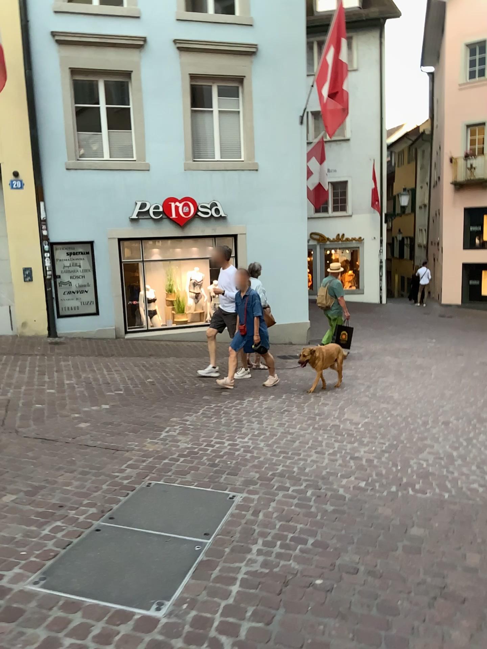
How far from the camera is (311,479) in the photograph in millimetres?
3705

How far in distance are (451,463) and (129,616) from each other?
9.63 feet

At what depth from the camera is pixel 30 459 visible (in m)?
3.70

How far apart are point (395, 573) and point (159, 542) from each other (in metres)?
1.16

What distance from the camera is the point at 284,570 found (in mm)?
2521

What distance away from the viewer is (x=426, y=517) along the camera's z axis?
10.5 ft

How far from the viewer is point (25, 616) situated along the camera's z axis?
209 cm

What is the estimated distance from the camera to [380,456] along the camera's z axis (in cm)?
427

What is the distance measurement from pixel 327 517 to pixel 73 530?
1.41 metres

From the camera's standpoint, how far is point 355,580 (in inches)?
97.6

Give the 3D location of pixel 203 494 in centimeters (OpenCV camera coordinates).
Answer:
(-24, 109, 333)

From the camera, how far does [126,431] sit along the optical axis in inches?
175

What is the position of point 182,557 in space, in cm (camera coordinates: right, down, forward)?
(-29, 115, 259)

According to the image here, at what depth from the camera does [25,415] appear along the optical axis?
4.66m

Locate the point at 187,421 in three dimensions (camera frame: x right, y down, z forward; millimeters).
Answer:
(-493, 933, 4863)
